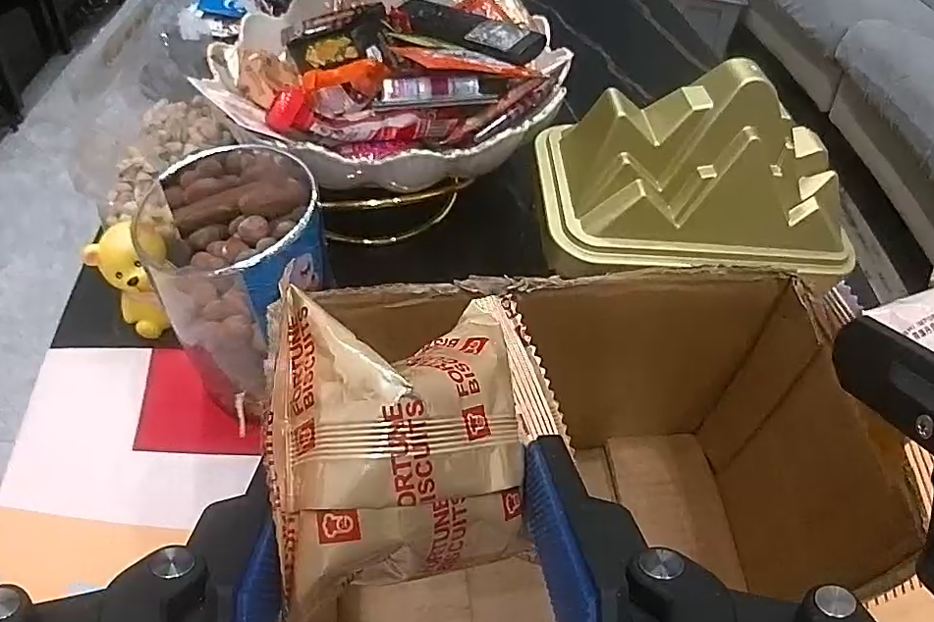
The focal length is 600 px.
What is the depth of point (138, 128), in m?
0.396
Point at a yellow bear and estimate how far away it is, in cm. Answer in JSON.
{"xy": [114, 252], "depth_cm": 36.3}
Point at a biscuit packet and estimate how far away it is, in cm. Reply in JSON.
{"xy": [392, 469], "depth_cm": 9.3}
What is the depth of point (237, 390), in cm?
34.0
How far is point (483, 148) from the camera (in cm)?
36.5
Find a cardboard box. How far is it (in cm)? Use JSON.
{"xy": [703, 407], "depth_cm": 31.3}
